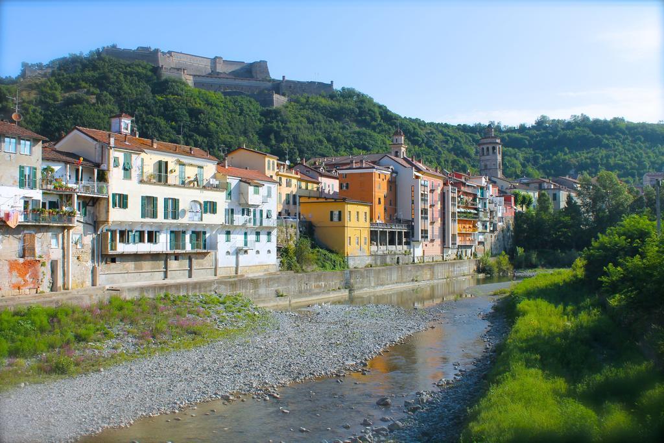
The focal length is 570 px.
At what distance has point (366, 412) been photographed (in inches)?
729

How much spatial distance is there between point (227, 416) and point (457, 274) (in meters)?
52.4

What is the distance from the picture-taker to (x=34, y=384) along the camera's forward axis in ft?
62.8

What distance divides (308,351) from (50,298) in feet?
38.1

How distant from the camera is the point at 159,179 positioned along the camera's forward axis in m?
35.5

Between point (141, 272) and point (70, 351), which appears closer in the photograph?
point (70, 351)

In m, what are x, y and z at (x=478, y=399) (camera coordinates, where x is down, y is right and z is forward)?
(5.54, 4.54, 17.58)

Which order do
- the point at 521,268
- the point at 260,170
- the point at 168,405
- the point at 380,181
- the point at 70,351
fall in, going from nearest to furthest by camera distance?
the point at 168,405
the point at 70,351
the point at 260,170
the point at 380,181
the point at 521,268

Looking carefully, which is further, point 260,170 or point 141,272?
point 260,170

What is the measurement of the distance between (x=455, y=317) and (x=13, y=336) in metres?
26.4

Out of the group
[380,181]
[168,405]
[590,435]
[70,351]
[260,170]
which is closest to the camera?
[590,435]

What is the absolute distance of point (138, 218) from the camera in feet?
111

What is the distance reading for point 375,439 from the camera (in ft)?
52.5

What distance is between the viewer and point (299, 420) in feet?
57.8

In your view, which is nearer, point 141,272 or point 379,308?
point 141,272

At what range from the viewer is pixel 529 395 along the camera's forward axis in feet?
50.1

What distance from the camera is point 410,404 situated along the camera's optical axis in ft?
62.9

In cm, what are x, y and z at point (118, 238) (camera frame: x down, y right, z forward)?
(98, -1242, 3291)

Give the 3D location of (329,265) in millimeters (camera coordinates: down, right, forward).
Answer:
(3872, -199, 49719)

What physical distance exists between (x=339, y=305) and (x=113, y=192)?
17.9 m

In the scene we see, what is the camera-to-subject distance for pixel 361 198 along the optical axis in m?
61.7

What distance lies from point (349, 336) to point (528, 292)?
53.2 feet

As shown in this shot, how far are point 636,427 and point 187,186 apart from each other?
30325 mm
